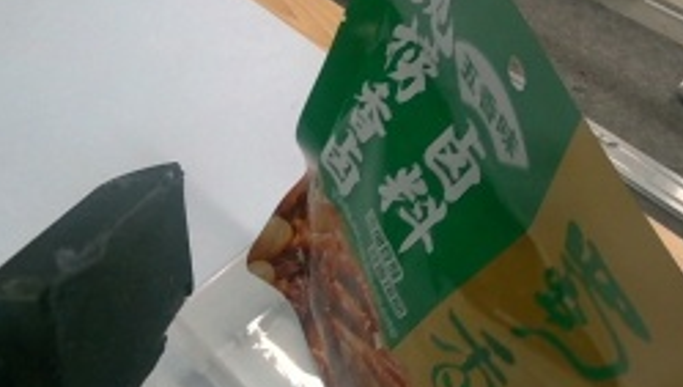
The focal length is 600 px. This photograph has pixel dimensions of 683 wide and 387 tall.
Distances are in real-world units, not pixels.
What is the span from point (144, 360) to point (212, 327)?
25.5 centimetres

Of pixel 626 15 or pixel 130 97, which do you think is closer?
pixel 130 97

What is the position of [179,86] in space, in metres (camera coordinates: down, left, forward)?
(-0.077, 0.114, 0.430)

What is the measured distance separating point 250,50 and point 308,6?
3.50 inches

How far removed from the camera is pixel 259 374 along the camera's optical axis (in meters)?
0.313

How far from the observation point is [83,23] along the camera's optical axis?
0.469m

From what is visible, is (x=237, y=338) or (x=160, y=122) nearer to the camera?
(x=237, y=338)

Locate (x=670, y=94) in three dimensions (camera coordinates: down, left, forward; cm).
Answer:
(-22.0, -73.7, 126.7)

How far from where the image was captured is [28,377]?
0.065m

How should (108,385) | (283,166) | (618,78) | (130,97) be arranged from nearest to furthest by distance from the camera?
(108,385) → (283,166) → (130,97) → (618,78)

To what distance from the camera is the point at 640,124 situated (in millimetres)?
1222

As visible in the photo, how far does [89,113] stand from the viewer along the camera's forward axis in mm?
416

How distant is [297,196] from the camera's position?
11.35 inches

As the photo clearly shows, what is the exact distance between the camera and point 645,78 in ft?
4.258

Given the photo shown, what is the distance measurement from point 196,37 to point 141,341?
1.356ft

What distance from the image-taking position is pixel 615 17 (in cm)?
141.7

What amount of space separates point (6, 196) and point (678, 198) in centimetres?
112.2

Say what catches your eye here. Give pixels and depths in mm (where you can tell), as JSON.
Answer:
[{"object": "bag", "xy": [453, 242]}, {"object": "container", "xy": [220, 377], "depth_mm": 312}]
